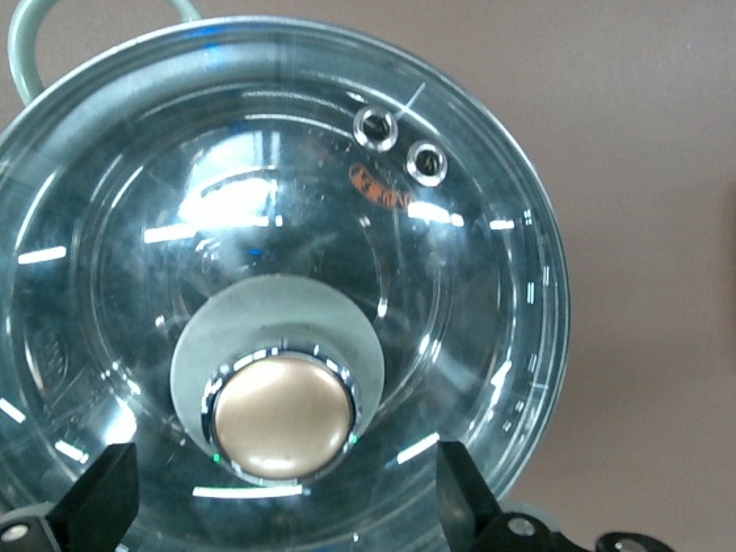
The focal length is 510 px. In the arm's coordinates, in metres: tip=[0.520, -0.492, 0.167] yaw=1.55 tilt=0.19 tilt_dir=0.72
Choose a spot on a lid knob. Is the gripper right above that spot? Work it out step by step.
Lid knob: at (280, 414)
Going straight down, the gripper lands at: (288, 453)
Gap right in the picture ≈ -0.003 m
Gap up in the picture ≈ 0.021 m
Picture right, in the arm's axes = (cos(yaw), sin(yaw)) = (cos(1.55), sin(1.55)) = (0.021, 1.000)
Picture up, in the arm's axes = (-sin(yaw), cos(yaw)) = (-1.000, 0.021)
Move = gap right × picture right + gap up × picture up = -0.003 × (0.021, 1.000) + 0.021 × (-1.000, 0.021) = (-0.021, -0.003) m
New position = tip + move = (0.520, -0.492) + (-0.021, -0.003) = (0.499, -0.495) m
Distance to move = √((-0.021)² + (-0.003)²) = 0.021 m
Lined up (within 0.02 m)? 0.021 ≥ 0.02, so no
